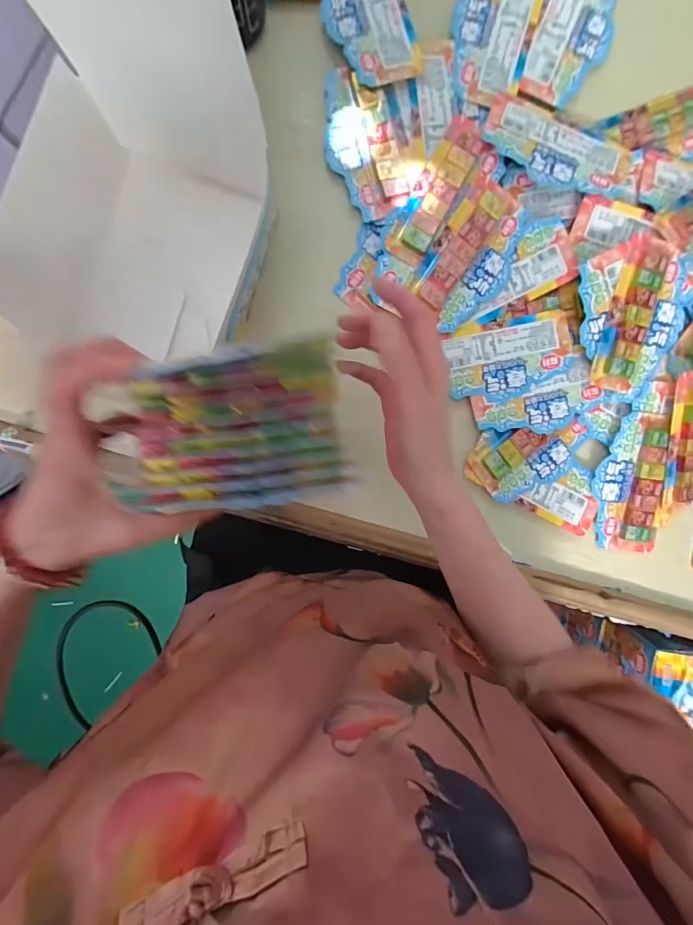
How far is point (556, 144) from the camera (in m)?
0.402
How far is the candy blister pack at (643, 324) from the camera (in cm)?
41.3
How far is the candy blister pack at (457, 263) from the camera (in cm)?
40.8
